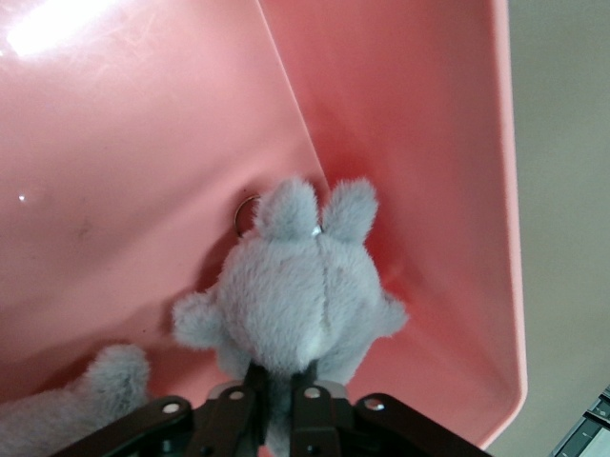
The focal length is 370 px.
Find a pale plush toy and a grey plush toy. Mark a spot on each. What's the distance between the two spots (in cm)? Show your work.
Pale plush toy: at (43, 423), depth ≈ 12.7 cm
Grey plush toy: at (297, 297), depth ≈ 13.0 cm
Offset in the image plane ≈ 9.8 cm
Depth offset = 13.0 − 12.7 = 0.3 cm
Straight-line distance = √(offset in the image plane² + depth offset²) = √(9.8² + 0.3²) = 9.8 cm
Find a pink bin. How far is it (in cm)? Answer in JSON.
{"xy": [162, 111], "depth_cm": 14.1}
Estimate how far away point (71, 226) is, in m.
0.139
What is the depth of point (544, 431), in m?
0.535
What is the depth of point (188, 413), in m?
0.110
